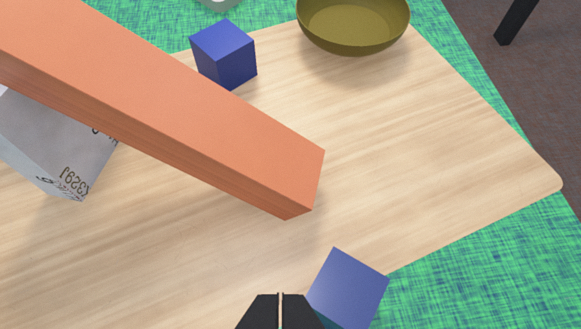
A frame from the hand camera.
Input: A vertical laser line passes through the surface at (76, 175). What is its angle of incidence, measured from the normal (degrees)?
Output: approximately 90°
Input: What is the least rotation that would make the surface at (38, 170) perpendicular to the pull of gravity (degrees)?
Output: approximately 90°
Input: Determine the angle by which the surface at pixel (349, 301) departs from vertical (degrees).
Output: approximately 90°
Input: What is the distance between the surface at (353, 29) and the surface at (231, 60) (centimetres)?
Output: approximately 15.7 cm
